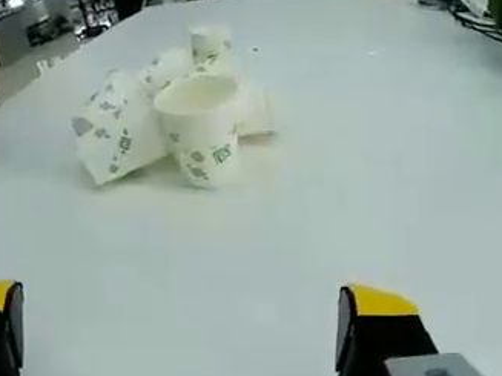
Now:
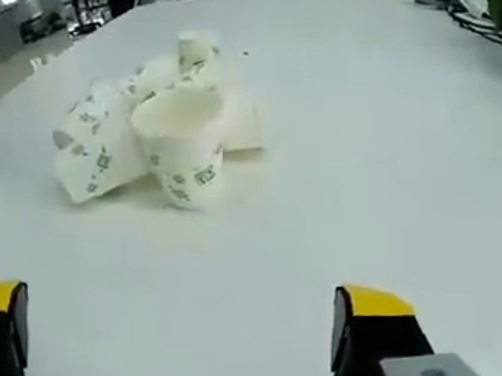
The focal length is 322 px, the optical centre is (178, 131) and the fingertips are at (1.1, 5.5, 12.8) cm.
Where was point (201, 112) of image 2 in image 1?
[220, 93]
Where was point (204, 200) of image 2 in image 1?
[221, 180]
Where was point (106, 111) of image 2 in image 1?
[125, 99]
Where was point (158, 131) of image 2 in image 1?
[180, 110]
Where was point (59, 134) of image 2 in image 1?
[79, 121]
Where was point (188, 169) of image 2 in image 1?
[206, 147]
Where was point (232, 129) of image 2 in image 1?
[246, 115]
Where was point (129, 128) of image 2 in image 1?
[150, 110]
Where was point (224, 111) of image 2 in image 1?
[239, 95]
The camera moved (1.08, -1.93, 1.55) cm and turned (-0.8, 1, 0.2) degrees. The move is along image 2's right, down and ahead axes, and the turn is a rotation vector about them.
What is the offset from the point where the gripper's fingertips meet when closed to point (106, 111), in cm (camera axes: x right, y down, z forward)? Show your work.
Match in image 1: (125, 99)
Lens distortion: small
With the camera's turn undone = (125, 99) rotated by (0.8, -1, -0.2) degrees = (119, 95)
Shift in y = 95 - 111 = -16 px
Pixels from centre = 95 - 131 = -36 px
Depth = (focal length · move down - pixels from centre · move ahead) / shift = (322 · (-1.93) - (-36) · 1.55) / (-16) = (-621.46 - (-55.8)) / (-16) = -565.66 / (-16) = 35.4 cm
Right of the camera ≈ -8.0 cm
Down from the camera ≈ -2.3 cm
Offset = (right, down, depth) - fingertips = (-8.0, -2.3, 35.4) - (1.1, 5.5, 12.8) = (-9.1, -7.8, 22.6) cm
Between the fingers? no
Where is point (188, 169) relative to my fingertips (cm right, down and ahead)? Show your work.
Match in image 1: (206, 147)
Lens distortion: small
With the camera's turn undone = (206, 147) rotated by (0.8, -1, -0.2) degrees = (200, 142)
Shift in y = 142 - 169 = -27 px
Pixels from centre = 142 - 131 = 11 px
Depth = (focal length · move down - pixels from centre · move ahead) / shift = (322 · (-1.93) - 11 · 1.55) / (-27) = (-621.46 - 17.05) / (-27) = -638.51 / (-27) = 23.6 cm
Right of the camera = (x - centre x) · depth / focal length = (188 - 178) · 23.6 / 322 = 0.7 cm
Down from the camera = (y - centre y) · depth / focal length = (169 - 131) · 23.6 / 322 = 2.8 cm
Offset = (right, down, depth) - fingertips = (0.7, 2.8, 23.6) - (1.1, 5.5, 12.8) = (-0.4, -2.7, 10.8) cm
Between the fingers? no
